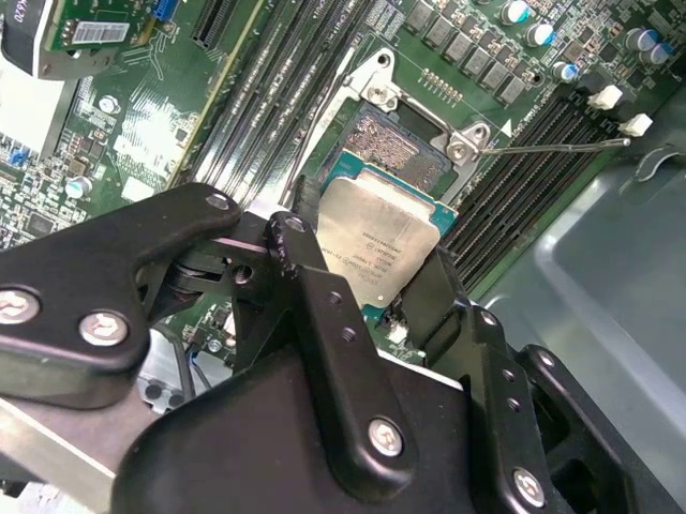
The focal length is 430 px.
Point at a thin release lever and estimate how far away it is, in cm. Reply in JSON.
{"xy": [557, 145], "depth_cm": 20.0}
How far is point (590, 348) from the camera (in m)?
0.170
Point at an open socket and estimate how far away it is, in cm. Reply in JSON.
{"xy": [406, 150], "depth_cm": 20.1}
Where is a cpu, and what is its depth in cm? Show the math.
Location: (381, 239)
Opposite edges: (322, 193), (418, 268)
Span in pixels = sqrt((418 - 322)**2 + (268 - 193)**2) = 122 px
Real span ~ 4.3 cm
Distance from the camera = focal length * real span / span in pixels = 430 * 4.3 / 122 = 15.2 cm
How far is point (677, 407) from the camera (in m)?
0.132
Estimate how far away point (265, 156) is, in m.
0.203
